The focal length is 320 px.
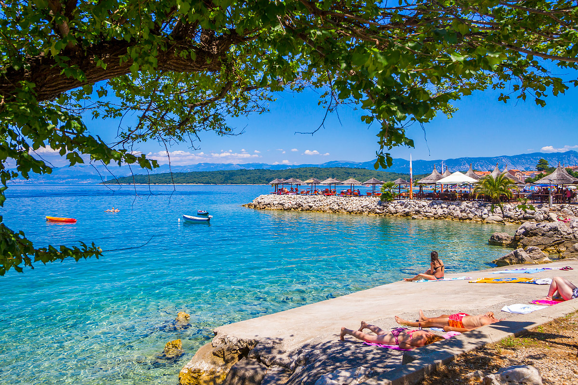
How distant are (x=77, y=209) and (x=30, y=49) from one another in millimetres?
50962

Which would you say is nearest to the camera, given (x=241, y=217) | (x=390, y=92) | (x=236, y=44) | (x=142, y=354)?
(x=390, y=92)

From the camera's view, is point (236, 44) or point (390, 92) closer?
point (390, 92)

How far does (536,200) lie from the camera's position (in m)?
26.5

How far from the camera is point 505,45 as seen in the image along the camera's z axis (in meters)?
2.70

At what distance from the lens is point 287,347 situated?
4844 mm

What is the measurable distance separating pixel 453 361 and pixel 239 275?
941 centimetres

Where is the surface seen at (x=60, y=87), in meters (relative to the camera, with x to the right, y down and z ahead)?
(-1.93, -0.89, 2.67)

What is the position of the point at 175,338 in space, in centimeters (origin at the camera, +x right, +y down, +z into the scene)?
(-244, 314, 680)

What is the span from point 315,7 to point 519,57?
206 cm

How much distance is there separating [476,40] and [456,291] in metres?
6.13

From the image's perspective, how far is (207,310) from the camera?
8.35 meters

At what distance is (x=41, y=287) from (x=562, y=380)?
13915mm

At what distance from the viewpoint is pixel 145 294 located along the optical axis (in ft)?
32.6

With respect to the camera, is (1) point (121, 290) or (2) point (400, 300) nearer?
(2) point (400, 300)

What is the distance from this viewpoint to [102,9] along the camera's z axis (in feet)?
6.83

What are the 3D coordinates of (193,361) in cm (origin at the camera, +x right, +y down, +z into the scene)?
(-162, 288, 537)

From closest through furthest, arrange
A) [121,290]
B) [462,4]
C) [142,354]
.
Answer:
[462,4]
[142,354]
[121,290]

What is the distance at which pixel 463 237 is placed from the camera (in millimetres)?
18391

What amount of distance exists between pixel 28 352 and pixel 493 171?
121 feet

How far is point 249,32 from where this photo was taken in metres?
2.97

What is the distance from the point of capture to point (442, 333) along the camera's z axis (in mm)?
4445

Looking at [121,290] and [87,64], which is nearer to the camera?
[87,64]
